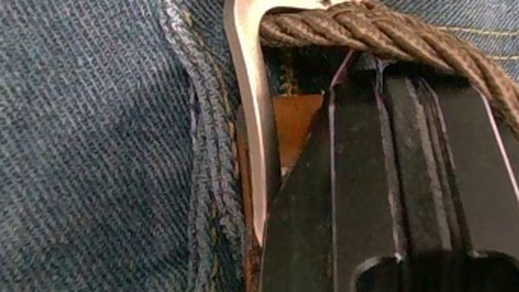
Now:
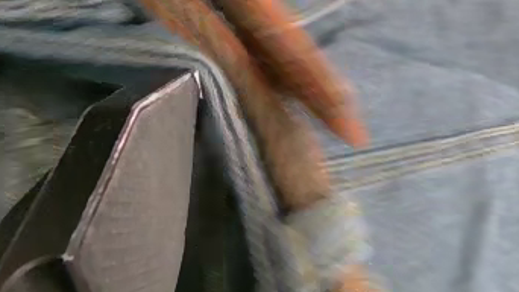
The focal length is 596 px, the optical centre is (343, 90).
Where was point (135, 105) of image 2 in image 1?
moved
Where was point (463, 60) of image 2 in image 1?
out of view
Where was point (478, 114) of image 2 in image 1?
out of view
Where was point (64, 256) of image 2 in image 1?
on the gripper
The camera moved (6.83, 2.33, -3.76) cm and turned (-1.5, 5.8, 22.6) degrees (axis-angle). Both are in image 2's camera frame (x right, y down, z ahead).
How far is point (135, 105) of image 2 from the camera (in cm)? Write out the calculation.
Match in image 1: it moved, so can't triangulate
Depth by eye ≈ 7.7 cm
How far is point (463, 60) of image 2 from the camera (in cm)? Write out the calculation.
Match in image 1: out of view, so can't triangulate
Depth by eye ≈ 27.3 cm
